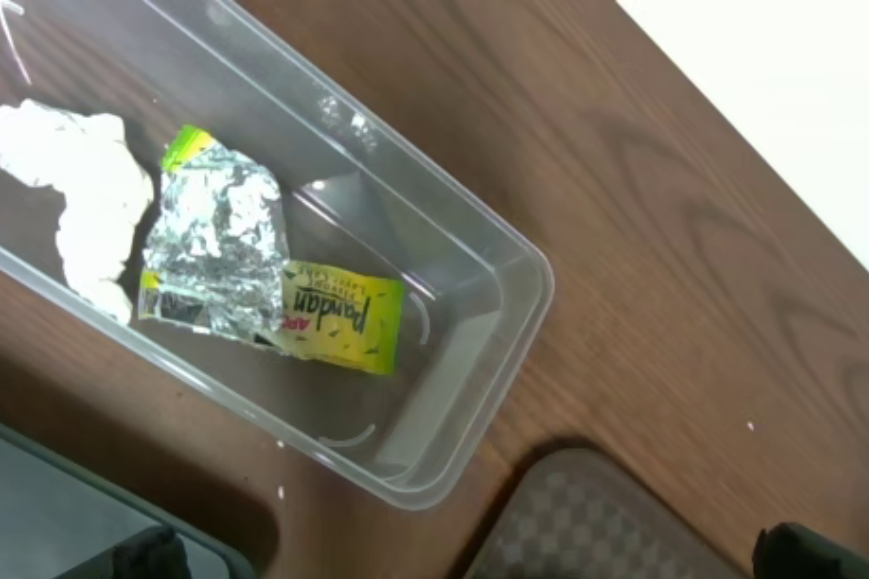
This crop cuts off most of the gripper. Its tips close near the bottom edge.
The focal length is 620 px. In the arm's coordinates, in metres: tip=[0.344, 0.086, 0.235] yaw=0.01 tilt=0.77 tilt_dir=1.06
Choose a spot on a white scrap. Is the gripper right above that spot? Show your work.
White scrap: pixel (57, 148)
Spot straight below the gripper: (254, 488)
Gap right in the picture: about -0.100 m
Gap up in the picture: about 0.150 m
Picture right, in the arm's axes = (cos(yaw), sin(yaw)) = (cos(0.01), sin(0.01)) = (1.000, 0.010)
Picture up, in the arm's axes = (-sin(yaw), cos(yaw)) = (-0.010, 1.000)
Move = gap right * picture right + gap up * picture up = -0.100 * (1.000, 0.010) + 0.150 * (-0.010, 1.000) = (-0.102, 0.149) m
New position = tip + move = (0.344, 0.086) + (-0.102, 0.149) = (0.242, 0.235) m
Length of the move = sqrt((-0.102)^2 + 0.149^2) = 0.181 m
Lined up (within 0.02 m)? 0.181 >= 0.02, so no
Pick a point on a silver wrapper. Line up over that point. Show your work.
Silver wrapper: pixel (218, 237)
Spot straight below the gripper: (254, 488)
Gap right in the picture: about -0.029 m
Gap up in the picture: about 0.120 m
Picture right, in the arm's axes = (cos(yaw), sin(yaw)) = (cos(0.01), sin(0.01)) = (1.000, 0.010)
Picture up, in the arm's axes = (-sin(yaw), cos(yaw)) = (-0.010, 1.000)
Move = gap right * picture right + gap up * picture up = -0.029 * (1.000, 0.010) + 0.120 * (-0.010, 1.000) = (-0.030, 0.120) m
New position = tip + move = (0.344, 0.086) + (-0.030, 0.120) = (0.314, 0.206) m
Length of the move = sqrt((-0.030)^2 + 0.120^2) = 0.124 m
Already lined up (within 0.02 m)? 0.124 >= 0.02, so no
